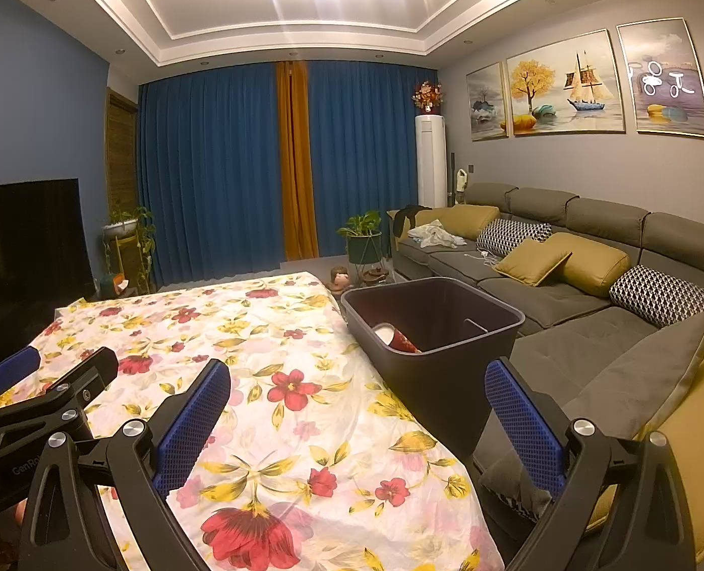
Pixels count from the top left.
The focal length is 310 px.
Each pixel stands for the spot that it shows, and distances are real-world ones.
Q1. For the log: distance between point (545, 348) and point (247, 88)? A rough figure will do.
A1. Estimated: 12ft.

Q2. Please report the distance between the lens and point (247, 88). A rough figure will do.
A2. Point (247, 88) sits about 9ft away.

Q3. How far is point (241, 222) from me, looking through this camera? A rough figure will do.
A3. Its depth is about 10ft.

Q4. Which has the lower depth value, point (177, 243) or point (574, 236)?
A4. I'd say point (574, 236).

Q5. From where the camera stands, is point (471, 462) or point (545, 348) closer?
A5. Point (471, 462) is closest.

Q6. Point (566, 396) closer than 1ft to the lens? (yes/no)
A6. No

Q7. In the actual world, point (574, 236) is how far from point (566, 396)? A rough figure will do.
A7. roughly 4ft

